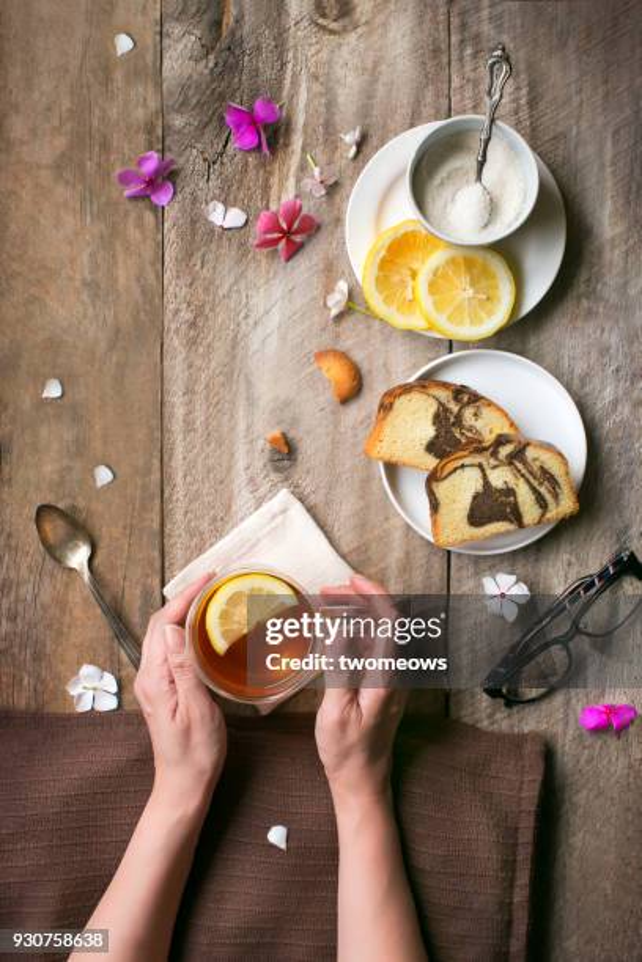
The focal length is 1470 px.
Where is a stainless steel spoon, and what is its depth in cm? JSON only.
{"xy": [77, 558], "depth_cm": 104.3}
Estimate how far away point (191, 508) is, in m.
1.048
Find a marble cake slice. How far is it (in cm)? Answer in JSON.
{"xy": [433, 423], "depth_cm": 99.7}
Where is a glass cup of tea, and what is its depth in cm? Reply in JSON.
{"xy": [247, 635], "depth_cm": 98.1}
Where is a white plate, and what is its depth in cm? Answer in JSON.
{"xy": [395, 206], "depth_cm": 101.9}
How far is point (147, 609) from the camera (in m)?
1.047
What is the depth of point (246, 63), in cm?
105.0
